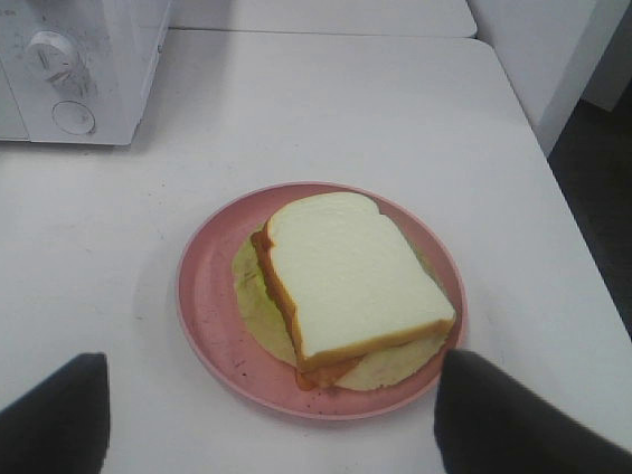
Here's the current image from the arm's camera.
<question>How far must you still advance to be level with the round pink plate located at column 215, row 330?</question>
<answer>Approximately 254 millimetres.</answer>
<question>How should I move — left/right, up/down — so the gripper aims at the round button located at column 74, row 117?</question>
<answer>Left: 166 millimetres / up: 2 millimetres.</answer>
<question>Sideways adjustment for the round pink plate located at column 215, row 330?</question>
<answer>Left: 37 millimetres.</answer>
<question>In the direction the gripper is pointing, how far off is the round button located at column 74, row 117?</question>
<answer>Approximately 403 millimetres.</answer>
